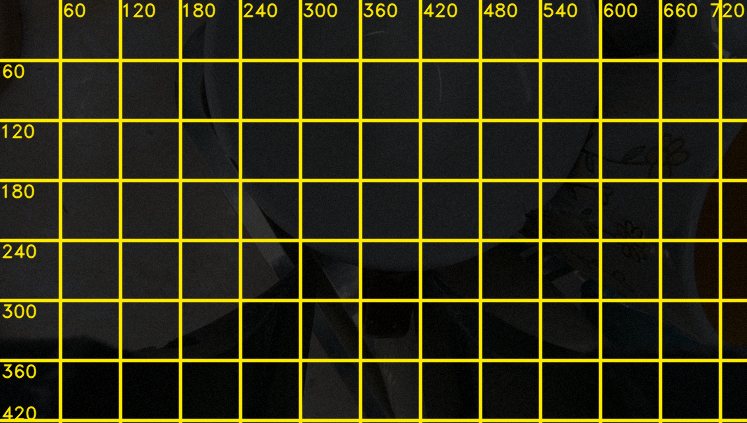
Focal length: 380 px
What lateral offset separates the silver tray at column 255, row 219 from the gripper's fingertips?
56 mm left
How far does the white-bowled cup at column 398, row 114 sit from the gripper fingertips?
About 61 mm
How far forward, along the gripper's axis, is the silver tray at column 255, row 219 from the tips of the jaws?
About 42 mm
